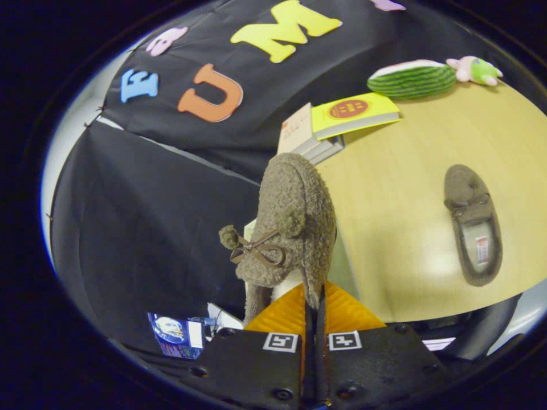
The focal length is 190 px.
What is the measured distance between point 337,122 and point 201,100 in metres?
0.676

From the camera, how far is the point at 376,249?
1.153ft

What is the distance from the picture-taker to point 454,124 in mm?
234

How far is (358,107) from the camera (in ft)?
1.494

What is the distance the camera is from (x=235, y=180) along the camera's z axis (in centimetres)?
118.2

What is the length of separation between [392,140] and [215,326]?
1245 mm

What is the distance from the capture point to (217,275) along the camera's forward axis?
1.049 m

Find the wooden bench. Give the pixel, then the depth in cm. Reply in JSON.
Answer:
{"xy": [409, 188], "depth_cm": 32.3}

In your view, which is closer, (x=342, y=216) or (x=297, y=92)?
(x=342, y=216)

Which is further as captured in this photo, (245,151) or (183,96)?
(245,151)

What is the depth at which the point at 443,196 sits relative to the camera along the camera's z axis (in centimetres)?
25.2

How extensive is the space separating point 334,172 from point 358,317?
52.9cm

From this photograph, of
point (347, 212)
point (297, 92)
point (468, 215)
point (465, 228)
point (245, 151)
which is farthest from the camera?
point (245, 151)

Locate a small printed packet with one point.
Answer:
[176,333]

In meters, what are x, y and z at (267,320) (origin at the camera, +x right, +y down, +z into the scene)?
(-0.007, 0.071, 0.083)

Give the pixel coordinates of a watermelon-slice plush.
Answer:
(412, 78)

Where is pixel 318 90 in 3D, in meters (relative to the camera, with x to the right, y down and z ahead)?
(0.152, -0.553, 0.625)

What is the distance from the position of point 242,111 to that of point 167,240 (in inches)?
34.29

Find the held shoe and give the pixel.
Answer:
(292, 228)

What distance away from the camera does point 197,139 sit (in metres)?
0.970

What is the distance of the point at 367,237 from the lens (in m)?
0.382
